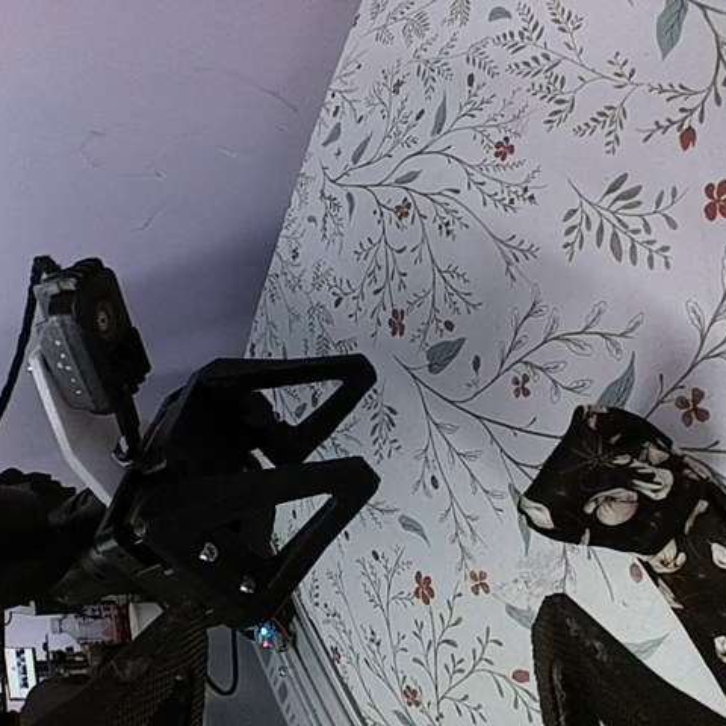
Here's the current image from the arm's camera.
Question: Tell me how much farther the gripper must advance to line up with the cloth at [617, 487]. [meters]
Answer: 0.049

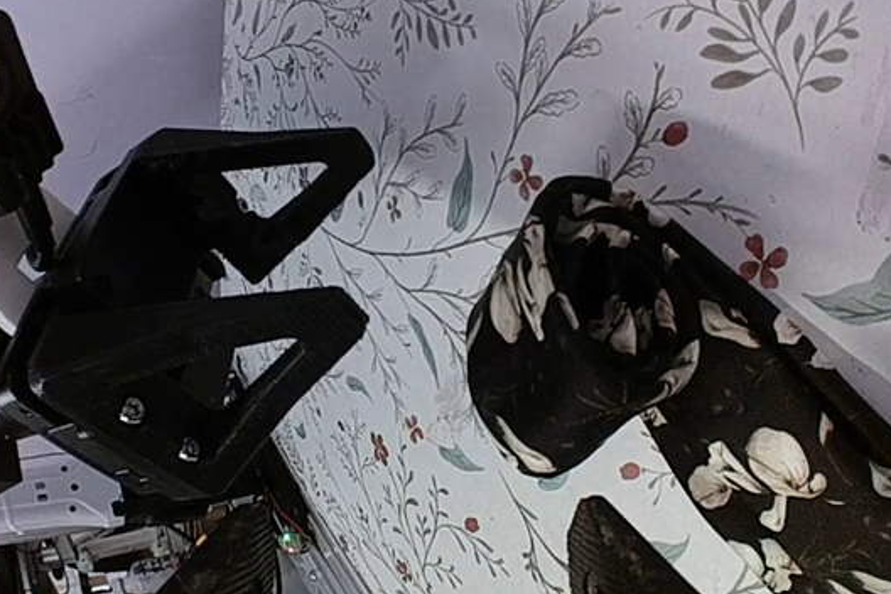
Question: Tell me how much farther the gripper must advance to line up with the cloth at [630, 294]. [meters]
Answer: 0.047

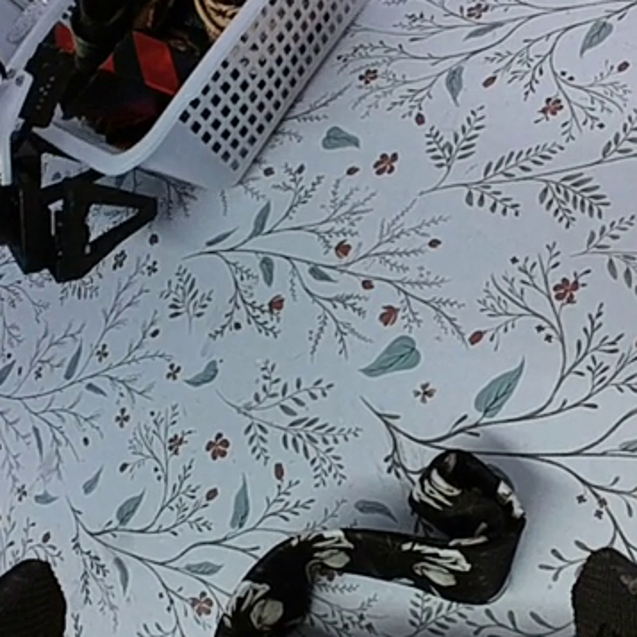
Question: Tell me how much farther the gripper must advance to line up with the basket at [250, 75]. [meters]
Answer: 0.342

